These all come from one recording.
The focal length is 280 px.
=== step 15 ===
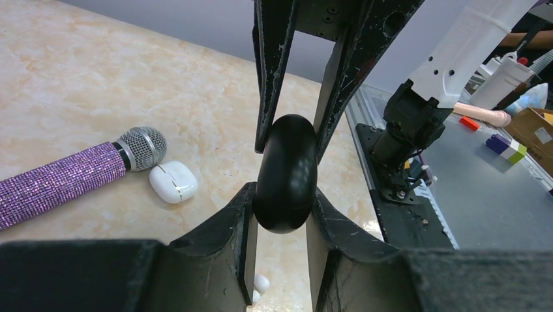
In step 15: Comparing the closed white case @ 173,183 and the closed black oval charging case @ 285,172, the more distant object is the closed white case.
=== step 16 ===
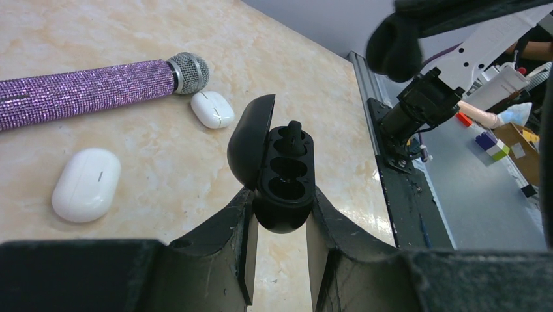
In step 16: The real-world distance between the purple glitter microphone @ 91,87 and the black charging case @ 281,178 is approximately twenty-four centimetres.
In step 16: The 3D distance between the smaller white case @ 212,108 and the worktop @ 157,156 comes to nine centimetres.
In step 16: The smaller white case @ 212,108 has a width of five centimetres.
